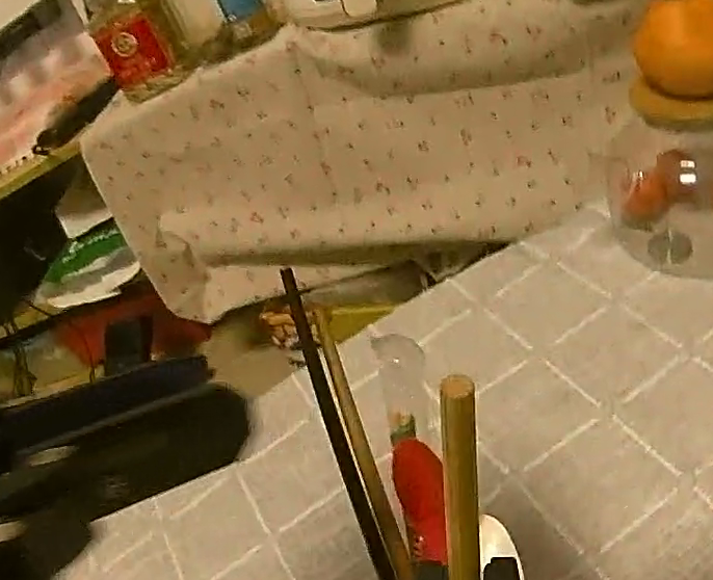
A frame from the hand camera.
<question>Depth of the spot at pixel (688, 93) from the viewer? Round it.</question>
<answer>Maybe 0.36 m.</answer>
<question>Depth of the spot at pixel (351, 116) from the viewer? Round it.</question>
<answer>Maybe 0.69 m.</answer>
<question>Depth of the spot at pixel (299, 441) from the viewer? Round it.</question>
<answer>Maybe 0.45 m.</answer>
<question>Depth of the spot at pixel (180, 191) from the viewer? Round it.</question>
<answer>Maybe 0.78 m.</answer>
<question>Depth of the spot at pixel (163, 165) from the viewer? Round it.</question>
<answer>Maybe 0.76 m.</answer>
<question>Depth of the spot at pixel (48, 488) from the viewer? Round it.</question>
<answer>Maybe 0.10 m.</answer>
